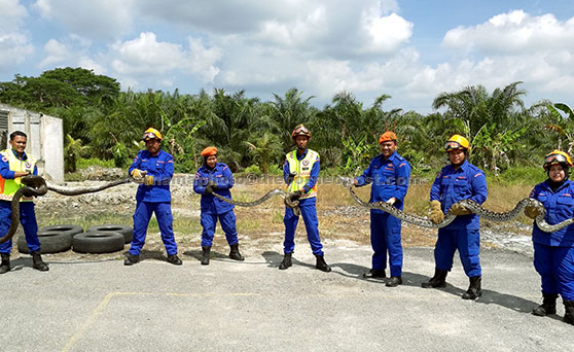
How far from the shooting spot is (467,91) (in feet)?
66.6

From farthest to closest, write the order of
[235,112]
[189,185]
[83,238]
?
[235,112], [189,185], [83,238]

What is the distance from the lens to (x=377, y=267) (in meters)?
5.74

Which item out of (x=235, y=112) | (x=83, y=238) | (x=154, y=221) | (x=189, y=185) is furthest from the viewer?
(x=235, y=112)

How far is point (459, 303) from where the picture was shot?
4.83 m

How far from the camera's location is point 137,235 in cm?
613

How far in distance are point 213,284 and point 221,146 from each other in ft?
66.8

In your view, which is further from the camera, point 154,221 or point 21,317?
point 154,221

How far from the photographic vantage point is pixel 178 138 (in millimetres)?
23142

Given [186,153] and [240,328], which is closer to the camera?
[240,328]

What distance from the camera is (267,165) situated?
2353cm

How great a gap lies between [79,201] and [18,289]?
859cm

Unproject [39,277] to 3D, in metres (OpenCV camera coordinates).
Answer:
(-3.19, 1.30, 5.50)

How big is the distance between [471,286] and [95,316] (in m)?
4.05

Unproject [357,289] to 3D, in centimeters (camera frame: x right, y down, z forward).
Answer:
(85, 137, 527)

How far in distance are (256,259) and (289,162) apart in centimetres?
168

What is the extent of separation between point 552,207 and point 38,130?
51.1 ft

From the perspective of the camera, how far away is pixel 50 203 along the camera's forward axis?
12641mm

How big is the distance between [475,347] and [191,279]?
3.34 meters

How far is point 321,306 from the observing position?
4.67 meters

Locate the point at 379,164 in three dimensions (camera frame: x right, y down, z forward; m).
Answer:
(1.17, -0.15, 5.61)

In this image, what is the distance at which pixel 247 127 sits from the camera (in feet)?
85.6

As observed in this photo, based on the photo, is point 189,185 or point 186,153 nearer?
point 189,185
